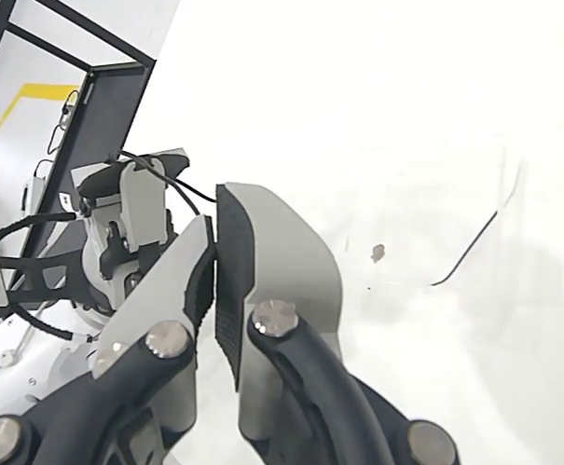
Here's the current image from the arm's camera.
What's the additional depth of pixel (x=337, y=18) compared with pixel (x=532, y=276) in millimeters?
139 mm
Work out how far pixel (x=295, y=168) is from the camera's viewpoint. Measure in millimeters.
405 mm
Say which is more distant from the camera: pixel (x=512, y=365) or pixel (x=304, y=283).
pixel (x=512, y=365)
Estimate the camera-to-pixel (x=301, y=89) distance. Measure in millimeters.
423 mm
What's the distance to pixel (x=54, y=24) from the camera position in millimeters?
2454 mm
